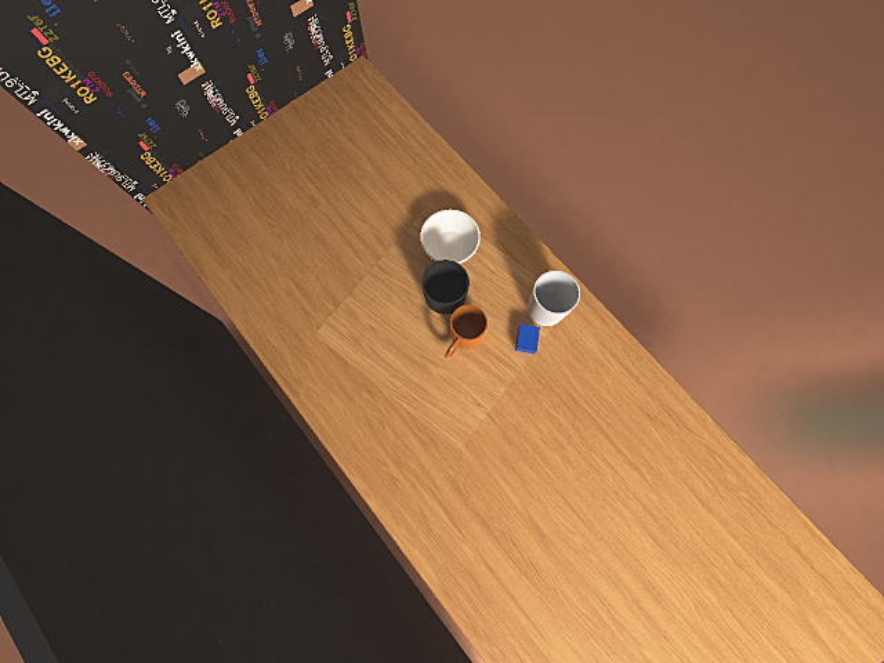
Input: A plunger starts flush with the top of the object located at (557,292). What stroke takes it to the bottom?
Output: 102 millimeters
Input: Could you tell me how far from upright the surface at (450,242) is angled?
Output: 90 deg
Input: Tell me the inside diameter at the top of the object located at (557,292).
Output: 86 millimeters
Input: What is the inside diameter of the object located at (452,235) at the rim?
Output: 124 millimeters
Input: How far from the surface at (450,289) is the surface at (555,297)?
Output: 231 millimeters
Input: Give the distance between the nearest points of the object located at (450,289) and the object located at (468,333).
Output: 13 millimeters
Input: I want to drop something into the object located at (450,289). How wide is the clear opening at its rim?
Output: 91 millimeters
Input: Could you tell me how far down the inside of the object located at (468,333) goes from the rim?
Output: 79 millimeters
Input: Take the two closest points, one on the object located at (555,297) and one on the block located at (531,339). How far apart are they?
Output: 11 millimeters
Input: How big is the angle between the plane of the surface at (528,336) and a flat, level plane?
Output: 0 deg
